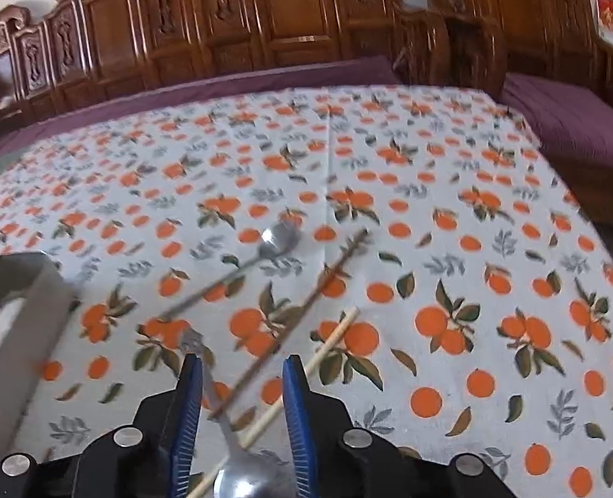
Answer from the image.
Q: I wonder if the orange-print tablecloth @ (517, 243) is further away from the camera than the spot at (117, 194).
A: nope
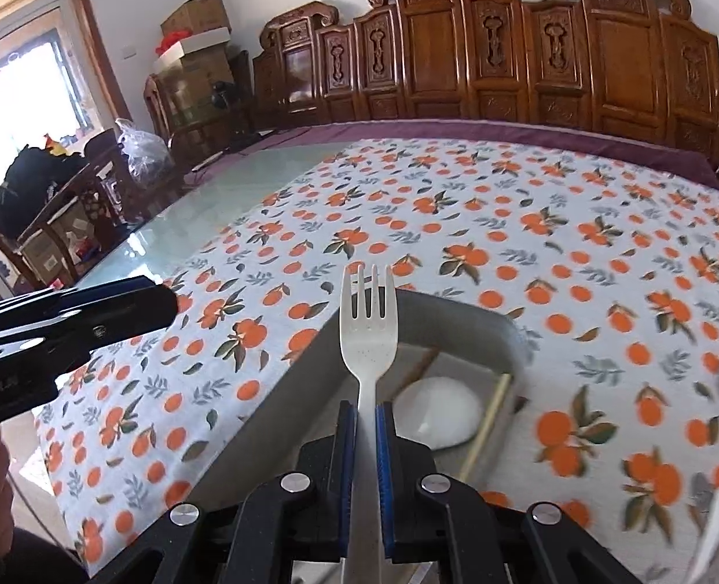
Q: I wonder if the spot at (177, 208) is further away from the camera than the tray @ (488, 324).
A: yep
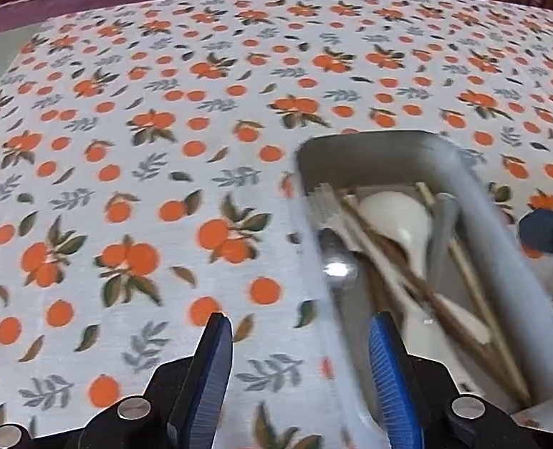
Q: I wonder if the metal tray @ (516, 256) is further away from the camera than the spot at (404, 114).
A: nope
